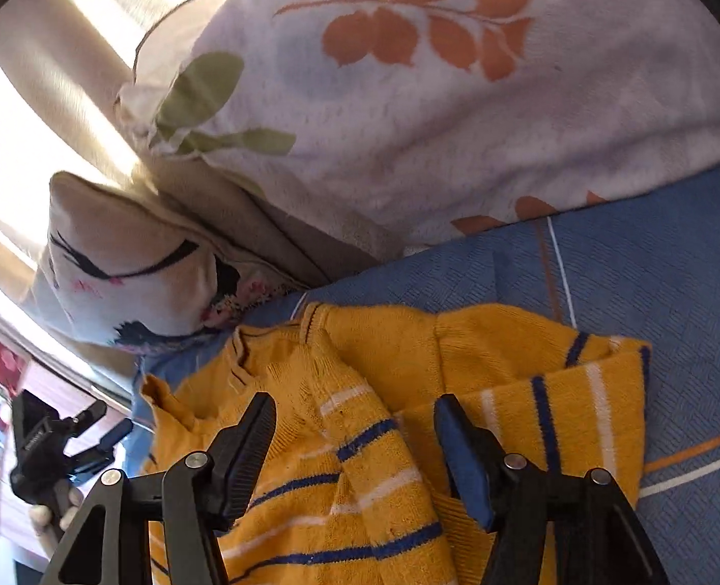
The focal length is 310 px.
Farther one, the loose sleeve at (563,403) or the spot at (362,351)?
The spot at (362,351) is the farther one.

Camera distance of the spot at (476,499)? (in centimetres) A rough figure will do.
Its depth is about 7 centimetres.

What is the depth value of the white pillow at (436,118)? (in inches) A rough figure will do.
Approximately 5 inches.

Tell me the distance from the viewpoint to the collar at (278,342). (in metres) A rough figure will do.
About 0.25 metres.

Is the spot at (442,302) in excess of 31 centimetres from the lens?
no

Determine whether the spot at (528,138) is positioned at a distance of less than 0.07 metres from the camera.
no

